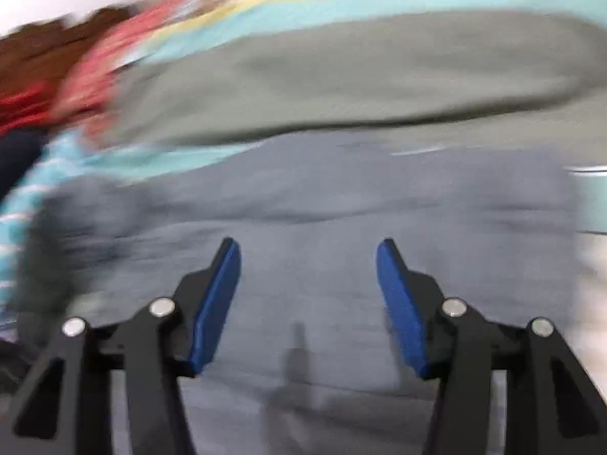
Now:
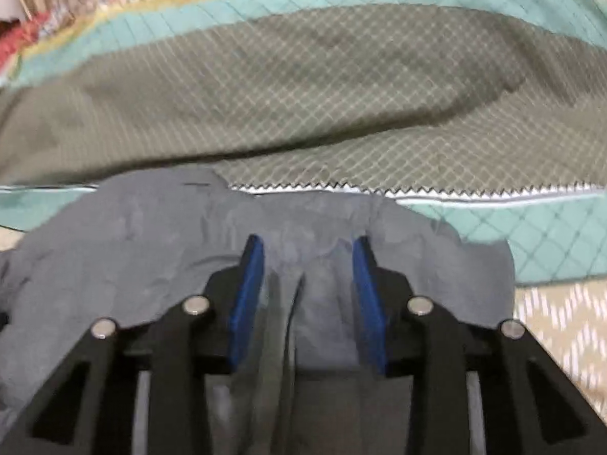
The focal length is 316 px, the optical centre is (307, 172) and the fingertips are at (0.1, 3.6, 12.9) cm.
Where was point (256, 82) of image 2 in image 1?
[392, 67]
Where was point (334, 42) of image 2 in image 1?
[456, 39]
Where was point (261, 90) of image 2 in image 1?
[395, 74]
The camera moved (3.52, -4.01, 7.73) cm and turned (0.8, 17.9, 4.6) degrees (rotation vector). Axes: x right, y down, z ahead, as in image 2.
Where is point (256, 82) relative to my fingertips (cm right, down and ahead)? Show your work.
In image 1: (392, 67)
Lens distortion: too large to triangulate
Depth ~ 33.9 cm
Right of the camera ~ -5.8 cm
Down from the camera ~ -10.1 cm
From the fingertips = (right, down, depth) - fingertips = (-5.8, -10.1, 33.9) - (0.1, 3.6, 12.9) = (-5.9, -13.7, 21.0) cm
Between the fingers? no
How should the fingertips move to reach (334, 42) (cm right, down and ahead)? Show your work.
In image 1: (456, 39)
Lens distortion: too large to triangulate
Depth ~ 31.9 cm
Right of the camera ~ 2.9 cm
Down from the camera ~ -14.0 cm
From the fingertips = (right, down, depth) - fingertips = (2.9, -14.0, 31.9) - (0.1, 3.6, 12.9) = (2.8, -17.6, 19.0) cm
Between the fingers? no
